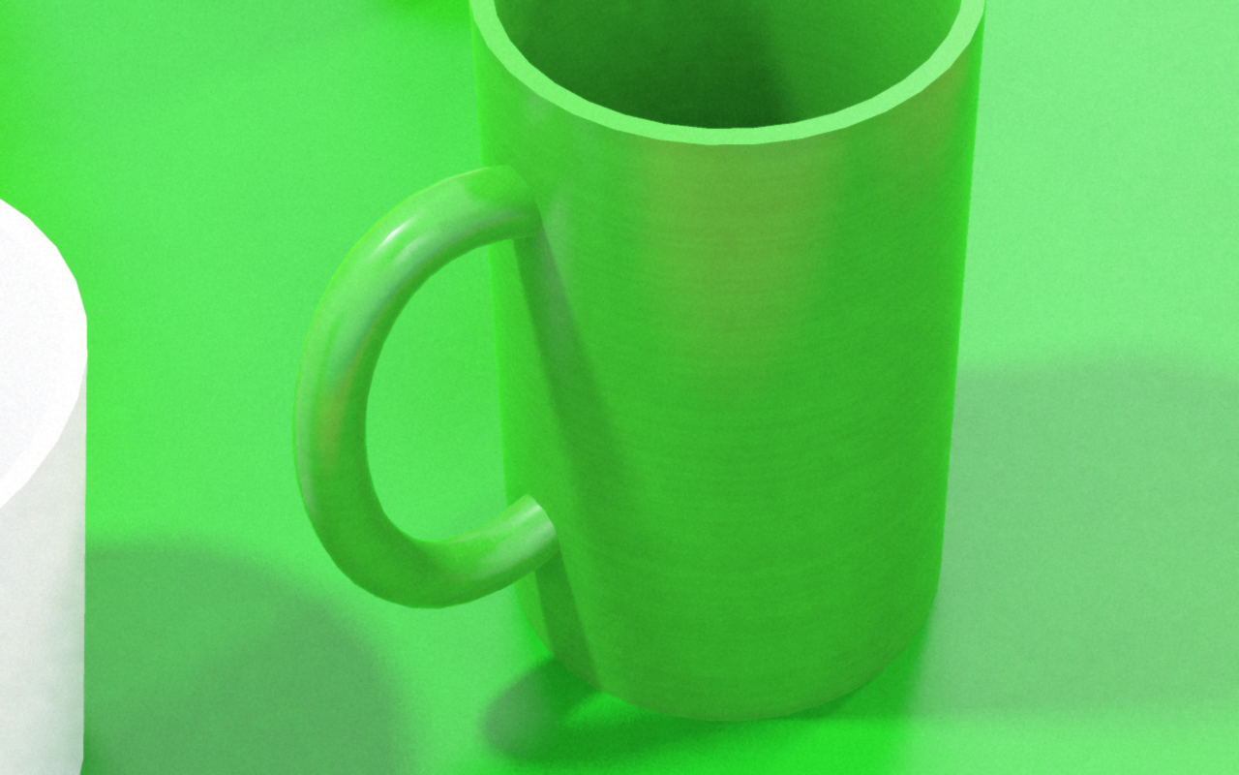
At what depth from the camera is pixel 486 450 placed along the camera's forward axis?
49.5 cm

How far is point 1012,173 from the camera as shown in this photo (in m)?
0.54

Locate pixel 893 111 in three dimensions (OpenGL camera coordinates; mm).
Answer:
(34, 34, -379)

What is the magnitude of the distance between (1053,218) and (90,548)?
176 millimetres

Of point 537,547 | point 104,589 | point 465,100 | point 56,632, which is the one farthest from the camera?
point 465,100

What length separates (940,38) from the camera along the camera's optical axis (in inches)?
16.39

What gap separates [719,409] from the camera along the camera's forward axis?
407 millimetres

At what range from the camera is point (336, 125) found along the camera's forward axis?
0.55 m

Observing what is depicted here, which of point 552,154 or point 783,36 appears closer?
point 552,154

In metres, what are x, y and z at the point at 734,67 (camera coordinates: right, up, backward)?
(0.017, 0.047, -0.448)

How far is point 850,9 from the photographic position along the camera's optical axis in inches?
17.05

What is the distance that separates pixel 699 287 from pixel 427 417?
11.9 cm

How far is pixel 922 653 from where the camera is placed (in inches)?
18.24

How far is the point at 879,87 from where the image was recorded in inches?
17.26

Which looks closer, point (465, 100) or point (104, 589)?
point (104, 589)

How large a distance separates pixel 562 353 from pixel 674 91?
0.06 meters

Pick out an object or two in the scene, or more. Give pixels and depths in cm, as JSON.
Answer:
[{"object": "mug", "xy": [686, 340], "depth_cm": 39.9}]

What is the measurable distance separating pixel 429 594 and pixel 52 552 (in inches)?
2.32
